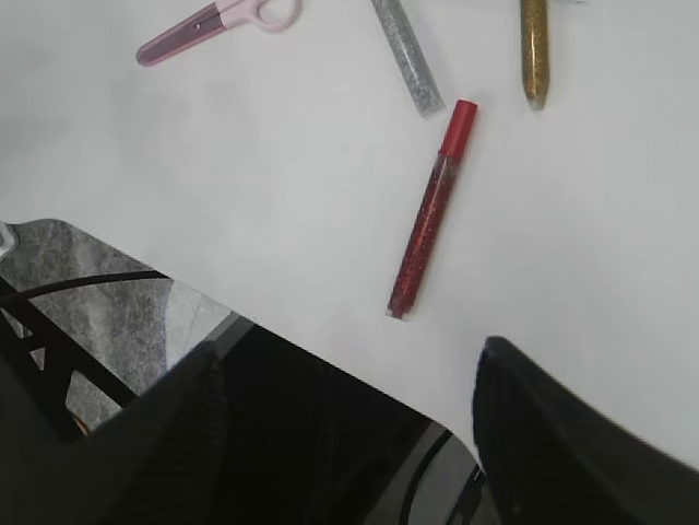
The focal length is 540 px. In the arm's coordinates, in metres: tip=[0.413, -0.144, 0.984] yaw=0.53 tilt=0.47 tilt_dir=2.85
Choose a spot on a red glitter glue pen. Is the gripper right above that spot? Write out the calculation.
Red glitter glue pen: at (428, 211)
Going straight down, the gripper lands at: (453, 256)
Error right in the image ≈ -0.013 m
Error up in the image ≈ 0.026 m
Image right, in the arm's axes = (cos(yaw), sin(yaw)) = (cos(0.53), sin(0.53)) = (0.863, 0.506)
Image up, in the arm's axes = (-sin(yaw), cos(yaw)) = (-0.506, 0.863)
Move = error right × image right + error up × image up = -0.013 × (0.863, 0.506) + 0.026 × (-0.506, 0.863) = (-0.024, 0.016) m
Goal = tip + move = (0.413, -0.144) + (-0.024, 0.016) = (0.389, -0.128) m
Length of the move = √((-0.024)² + 0.016²) = 0.029 m
Lined up (within 0.02 m)? 0.029 ≥ 0.02, so no
